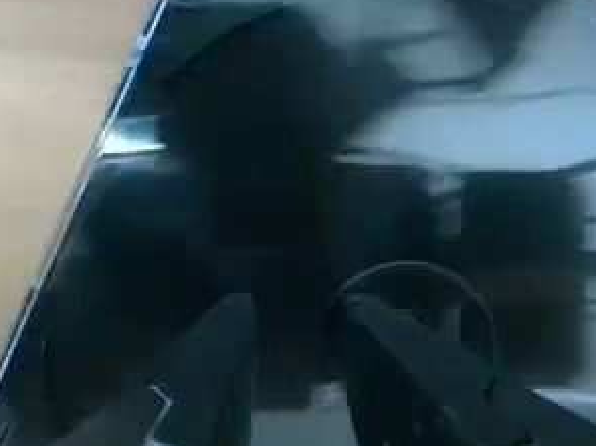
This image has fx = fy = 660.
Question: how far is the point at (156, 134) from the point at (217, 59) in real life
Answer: 0.016 m

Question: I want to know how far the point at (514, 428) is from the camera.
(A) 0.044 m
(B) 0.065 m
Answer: (B) 0.065 m

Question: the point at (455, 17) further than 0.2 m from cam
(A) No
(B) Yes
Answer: (A) No

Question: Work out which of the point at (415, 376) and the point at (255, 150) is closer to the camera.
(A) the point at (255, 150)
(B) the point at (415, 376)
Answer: (B) the point at (415, 376)

